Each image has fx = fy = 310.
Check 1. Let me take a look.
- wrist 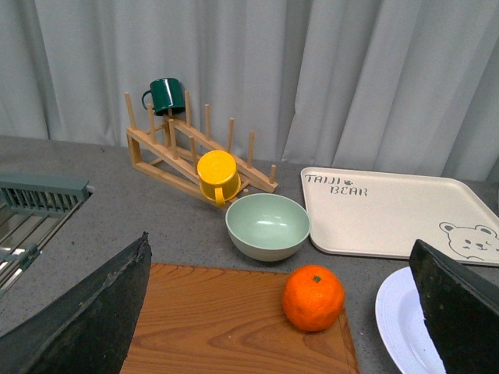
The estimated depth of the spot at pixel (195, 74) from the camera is 0.689 m.
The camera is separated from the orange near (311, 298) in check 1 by 0.359 m.
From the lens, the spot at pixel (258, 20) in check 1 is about 0.606 m away.
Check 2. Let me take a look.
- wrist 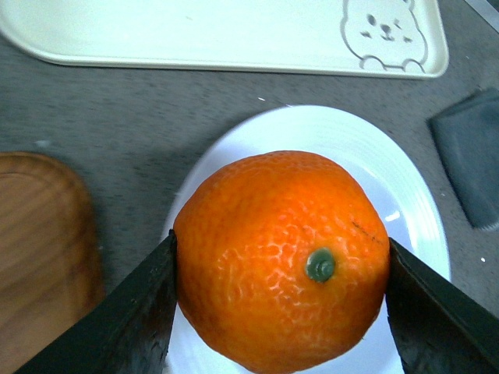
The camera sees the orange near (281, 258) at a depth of 0.076 m.
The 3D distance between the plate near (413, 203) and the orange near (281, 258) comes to 0.200 m.
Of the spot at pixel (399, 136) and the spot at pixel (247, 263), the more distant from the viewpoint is the spot at pixel (399, 136).
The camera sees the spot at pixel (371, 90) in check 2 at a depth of 0.282 m.
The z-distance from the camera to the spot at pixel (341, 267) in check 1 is 0.500 m.
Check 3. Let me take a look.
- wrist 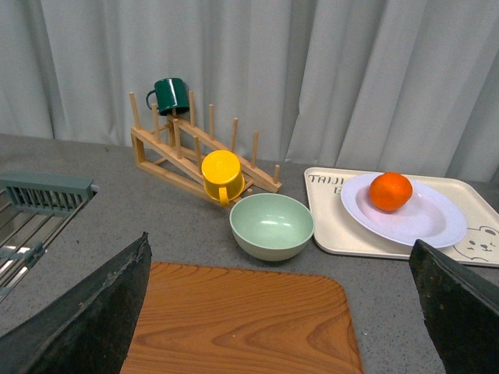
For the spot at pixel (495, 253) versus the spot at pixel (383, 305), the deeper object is the spot at pixel (495, 253).
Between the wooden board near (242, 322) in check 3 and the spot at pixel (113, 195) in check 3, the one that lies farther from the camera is the spot at pixel (113, 195) in check 3.
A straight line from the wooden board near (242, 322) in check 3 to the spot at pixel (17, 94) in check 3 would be 0.780 m long.
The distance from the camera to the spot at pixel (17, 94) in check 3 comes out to 0.755 m.
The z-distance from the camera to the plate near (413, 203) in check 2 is 0.237 m.
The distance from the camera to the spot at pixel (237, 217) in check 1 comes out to 0.528 m.
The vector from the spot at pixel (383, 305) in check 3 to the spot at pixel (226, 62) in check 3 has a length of 0.550 m.
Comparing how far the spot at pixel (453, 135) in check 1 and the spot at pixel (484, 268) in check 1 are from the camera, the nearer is the spot at pixel (484, 268) in check 1.
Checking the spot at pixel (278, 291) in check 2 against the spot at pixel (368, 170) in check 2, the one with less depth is the spot at pixel (278, 291) in check 2.
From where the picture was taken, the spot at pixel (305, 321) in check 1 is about 0.363 m away.
